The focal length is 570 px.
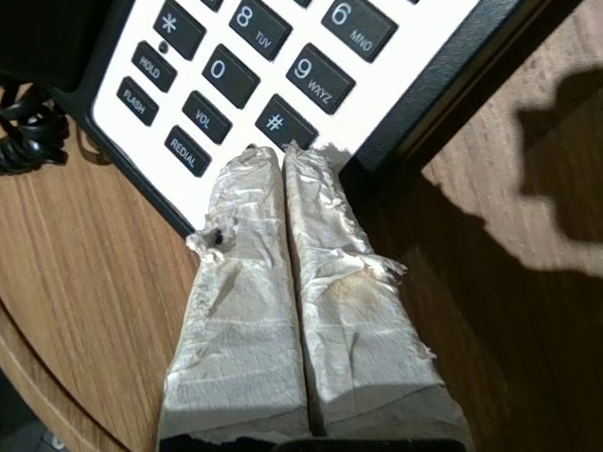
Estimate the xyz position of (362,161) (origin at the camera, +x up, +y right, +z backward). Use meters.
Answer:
(0.015, 0.013, -0.131)

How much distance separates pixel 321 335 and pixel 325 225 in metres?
0.02

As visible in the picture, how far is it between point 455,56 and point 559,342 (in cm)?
8.8

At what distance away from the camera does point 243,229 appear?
95mm

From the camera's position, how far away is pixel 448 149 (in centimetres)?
16.1

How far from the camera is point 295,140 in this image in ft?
0.45

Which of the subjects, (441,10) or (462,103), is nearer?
(441,10)

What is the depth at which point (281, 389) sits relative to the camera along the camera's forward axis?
73mm

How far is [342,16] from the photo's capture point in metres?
0.12

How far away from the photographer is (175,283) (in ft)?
0.68

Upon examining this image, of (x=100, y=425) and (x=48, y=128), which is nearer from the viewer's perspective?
(x=48, y=128)

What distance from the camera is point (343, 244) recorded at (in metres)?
0.10

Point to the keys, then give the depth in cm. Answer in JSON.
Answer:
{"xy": [273, 26], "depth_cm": 12.9}

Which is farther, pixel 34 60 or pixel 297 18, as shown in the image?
pixel 34 60

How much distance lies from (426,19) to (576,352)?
9.8 cm

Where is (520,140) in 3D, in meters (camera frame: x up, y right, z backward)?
(0.022, 0.056, -0.153)

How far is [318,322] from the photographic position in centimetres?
8.3

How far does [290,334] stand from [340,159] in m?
0.06
